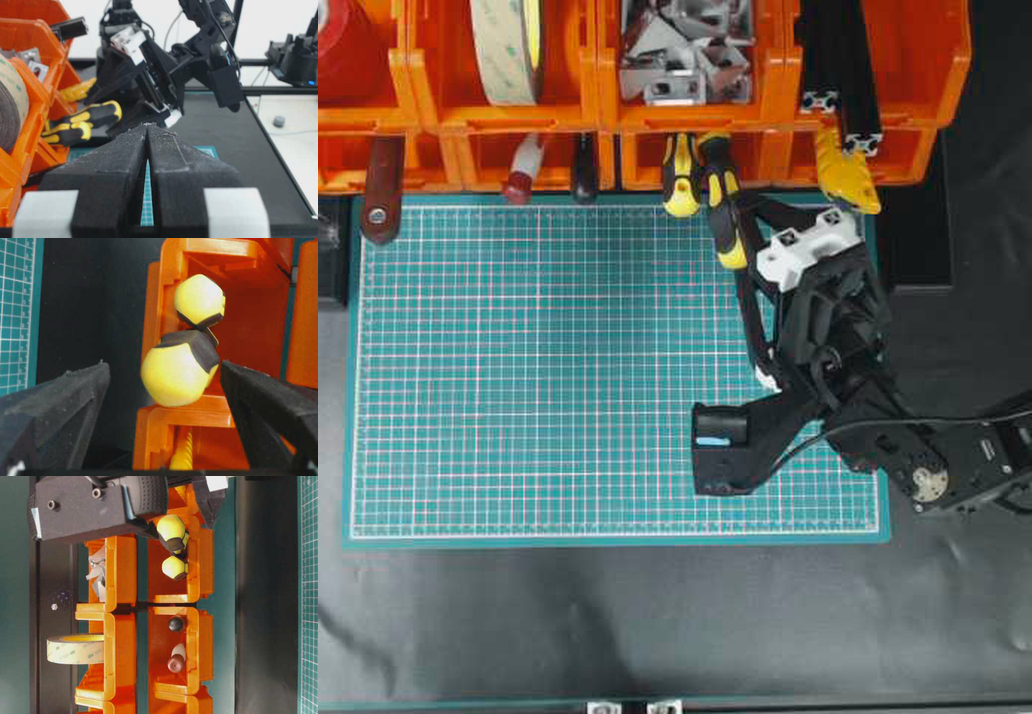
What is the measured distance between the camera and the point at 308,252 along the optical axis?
191mm

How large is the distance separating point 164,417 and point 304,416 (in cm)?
12.0

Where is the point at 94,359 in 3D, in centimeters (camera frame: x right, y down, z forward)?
(-7.2, 0.3, 38.4)

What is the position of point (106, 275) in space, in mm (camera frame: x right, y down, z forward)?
(-59, -92, 385)

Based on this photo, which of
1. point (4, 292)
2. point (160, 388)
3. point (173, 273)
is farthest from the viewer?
point (4, 292)

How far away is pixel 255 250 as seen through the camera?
20.9 centimetres

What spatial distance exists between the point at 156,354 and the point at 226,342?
0.22m

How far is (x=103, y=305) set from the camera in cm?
38.7

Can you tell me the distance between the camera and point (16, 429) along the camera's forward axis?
0.251 ft

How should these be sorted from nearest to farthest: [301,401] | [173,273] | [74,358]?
1. [301,401]
2. [173,273]
3. [74,358]

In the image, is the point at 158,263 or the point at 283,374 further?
the point at 283,374

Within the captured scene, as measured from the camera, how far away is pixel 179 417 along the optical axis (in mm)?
205

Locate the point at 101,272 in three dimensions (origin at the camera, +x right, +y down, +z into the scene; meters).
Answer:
(-0.063, -0.094, 0.377)

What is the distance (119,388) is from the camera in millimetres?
437

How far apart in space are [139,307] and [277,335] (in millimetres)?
201

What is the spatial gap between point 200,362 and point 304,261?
102 millimetres

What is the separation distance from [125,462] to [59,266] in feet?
0.82

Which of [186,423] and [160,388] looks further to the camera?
[186,423]

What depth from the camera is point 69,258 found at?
12.91 inches

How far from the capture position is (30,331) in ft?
0.97

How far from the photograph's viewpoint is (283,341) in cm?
32.2

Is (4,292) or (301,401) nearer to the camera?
(301,401)

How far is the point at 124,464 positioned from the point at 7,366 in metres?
0.21
